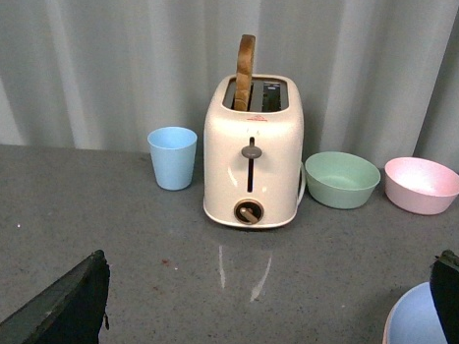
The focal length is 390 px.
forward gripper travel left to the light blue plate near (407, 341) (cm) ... 18
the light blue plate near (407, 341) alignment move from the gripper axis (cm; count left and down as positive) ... [-16, 26]
